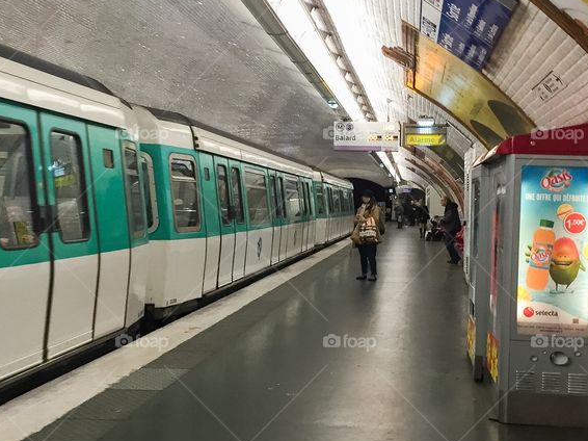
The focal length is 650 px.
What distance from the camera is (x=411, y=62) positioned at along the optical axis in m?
9.78

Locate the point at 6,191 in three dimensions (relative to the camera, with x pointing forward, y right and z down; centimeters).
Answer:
(486, -208, -21)

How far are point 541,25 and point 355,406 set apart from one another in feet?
11.4

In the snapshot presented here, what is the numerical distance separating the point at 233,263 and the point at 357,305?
2.39 meters

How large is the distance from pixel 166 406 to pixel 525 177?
3.11 meters

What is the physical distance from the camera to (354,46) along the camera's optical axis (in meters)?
9.81

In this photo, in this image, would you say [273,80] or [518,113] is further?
[273,80]

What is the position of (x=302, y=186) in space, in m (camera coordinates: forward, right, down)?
(17.37, 0.25, -0.90)

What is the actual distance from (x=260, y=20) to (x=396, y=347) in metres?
4.35

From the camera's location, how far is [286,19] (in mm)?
7842

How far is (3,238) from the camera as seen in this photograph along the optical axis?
4760mm

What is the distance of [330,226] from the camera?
23.5 metres

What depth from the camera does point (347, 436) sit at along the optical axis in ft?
14.5

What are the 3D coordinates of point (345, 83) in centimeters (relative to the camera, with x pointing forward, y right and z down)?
(1322, 106, -279)

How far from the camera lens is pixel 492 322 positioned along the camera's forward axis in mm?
5171

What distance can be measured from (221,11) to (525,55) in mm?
4491

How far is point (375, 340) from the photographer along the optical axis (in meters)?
7.33

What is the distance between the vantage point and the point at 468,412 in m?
4.92

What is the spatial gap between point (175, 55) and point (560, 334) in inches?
328

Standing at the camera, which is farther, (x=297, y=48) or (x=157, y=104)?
(x=157, y=104)

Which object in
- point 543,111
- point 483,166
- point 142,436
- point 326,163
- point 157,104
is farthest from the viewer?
point 326,163

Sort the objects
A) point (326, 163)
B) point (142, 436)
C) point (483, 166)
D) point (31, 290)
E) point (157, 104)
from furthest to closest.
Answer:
point (326, 163)
point (157, 104)
point (483, 166)
point (31, 290)
point (142, 436)
